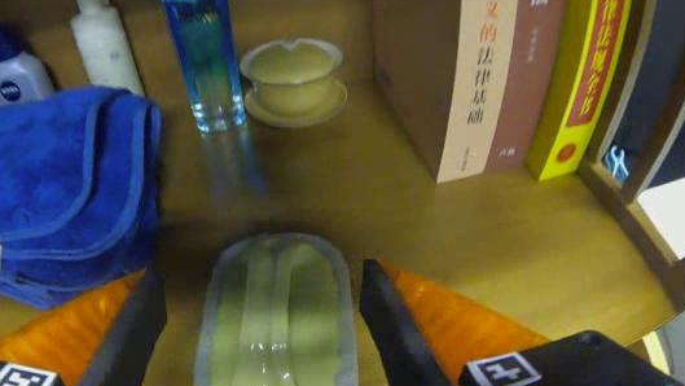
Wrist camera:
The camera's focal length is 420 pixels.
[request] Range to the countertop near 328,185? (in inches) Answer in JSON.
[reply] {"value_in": 12.6}
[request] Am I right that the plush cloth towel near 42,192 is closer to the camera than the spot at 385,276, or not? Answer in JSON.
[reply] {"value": false}
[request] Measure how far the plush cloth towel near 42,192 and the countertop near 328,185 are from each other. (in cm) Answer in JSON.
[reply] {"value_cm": 20.1}
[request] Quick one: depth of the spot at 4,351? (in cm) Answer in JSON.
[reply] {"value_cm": 7.5}
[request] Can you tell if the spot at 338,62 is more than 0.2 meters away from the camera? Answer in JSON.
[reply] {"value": true}
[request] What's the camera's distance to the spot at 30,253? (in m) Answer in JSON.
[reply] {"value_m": 0.201}
